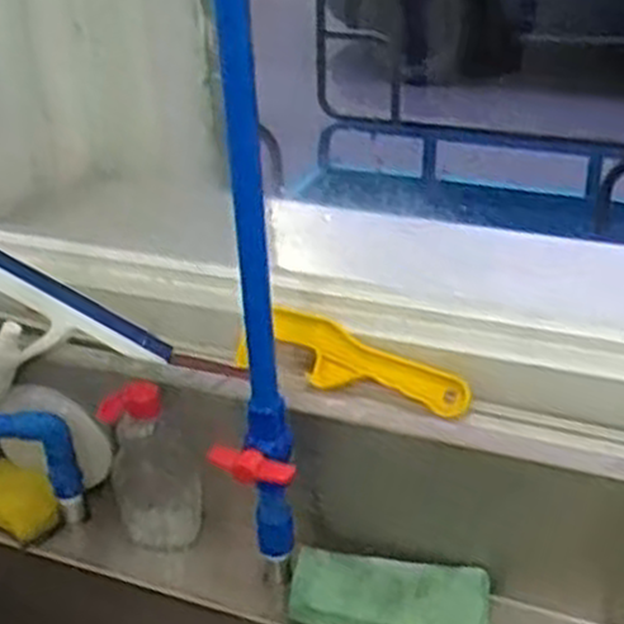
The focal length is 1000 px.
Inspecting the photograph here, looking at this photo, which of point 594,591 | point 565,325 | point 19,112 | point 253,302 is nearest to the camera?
point 253,302

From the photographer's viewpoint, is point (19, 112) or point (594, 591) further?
point (19, 112)

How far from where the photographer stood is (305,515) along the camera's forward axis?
32.07 inches

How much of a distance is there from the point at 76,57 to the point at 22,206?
0.190m

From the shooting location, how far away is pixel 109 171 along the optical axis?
1.241 meters

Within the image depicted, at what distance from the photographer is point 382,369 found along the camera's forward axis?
80.5cm

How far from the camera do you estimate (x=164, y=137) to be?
50.35 inches

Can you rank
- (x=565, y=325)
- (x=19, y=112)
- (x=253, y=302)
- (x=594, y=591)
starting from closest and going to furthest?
1. (x=253, y=302)
2. (x=594, y=591)
3. (x=565, y=325)
4. (x=19, y=112)

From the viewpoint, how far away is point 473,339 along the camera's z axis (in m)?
0.815

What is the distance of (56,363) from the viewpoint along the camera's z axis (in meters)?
0.865

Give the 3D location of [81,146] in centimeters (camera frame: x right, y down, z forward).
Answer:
(-29.0, -20.7, 126.4)

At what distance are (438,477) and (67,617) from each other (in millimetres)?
591

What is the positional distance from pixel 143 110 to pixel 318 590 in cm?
71.6

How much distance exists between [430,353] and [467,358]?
0.029m

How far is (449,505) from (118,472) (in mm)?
279

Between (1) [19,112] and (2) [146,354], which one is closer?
(2) [146,354]

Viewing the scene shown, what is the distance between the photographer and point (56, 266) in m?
0.862

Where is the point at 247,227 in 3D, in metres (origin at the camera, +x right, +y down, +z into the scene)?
(-0.041, -0.054, 0.645)

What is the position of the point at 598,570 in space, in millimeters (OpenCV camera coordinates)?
(217, 196, 749)

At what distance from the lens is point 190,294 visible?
0.891 m

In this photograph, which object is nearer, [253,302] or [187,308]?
[253,302]

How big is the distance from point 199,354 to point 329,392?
0.439 feet

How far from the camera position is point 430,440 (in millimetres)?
752
